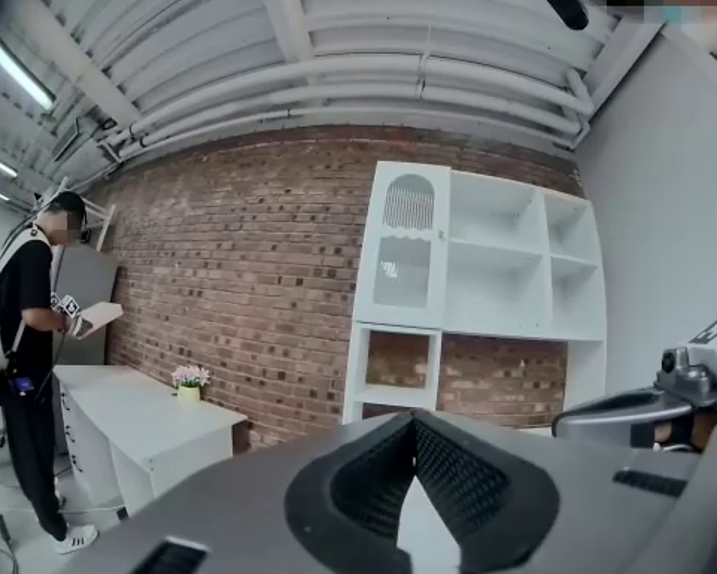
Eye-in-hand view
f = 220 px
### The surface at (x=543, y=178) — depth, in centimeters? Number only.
101.8

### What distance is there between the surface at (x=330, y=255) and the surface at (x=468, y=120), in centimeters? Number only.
112.6

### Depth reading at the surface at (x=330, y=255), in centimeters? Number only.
113.3

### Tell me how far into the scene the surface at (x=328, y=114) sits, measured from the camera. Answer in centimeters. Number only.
129.4

